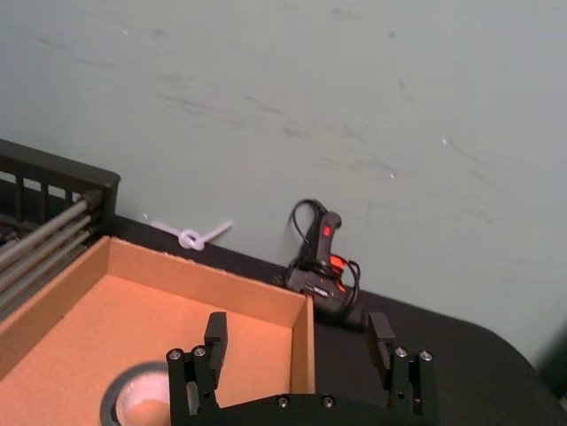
[request] What is the distance between pixel (530,63) and pixel (214,309), measured point to point, in cm? Roughly is fine. Number only.
[reply] 38
[request] Depth reading at pixel (530,63), in cm? Roughly is fine. Number only.
[reply] 33
[request] From the camera, how far is pixel (214,309), in cm? Roughly is fine. Number only.
[reply] 33
[request] Find the depth of pixel (417,280). Give it in cm. Roughly is fine. Number only.
[reply] 43
[request] I'd like the distance from the camera to pixel (508,372). Give it in cm. Roughly is fine. Number only.
[reply] 38
[request] How distant is pixel (172,63) from pixel (270,87), in cm? Roughly is fine. Number only.
[reply] 10
[request] what depth is pixel (172,63) at
Give it in cm. Roughly is fine. Number only.
[reply] 35
[request] how far between pixel (98,86) and pixel (417,280)
Give it in cm. Roughly is fine. Number only.
[reply] 43
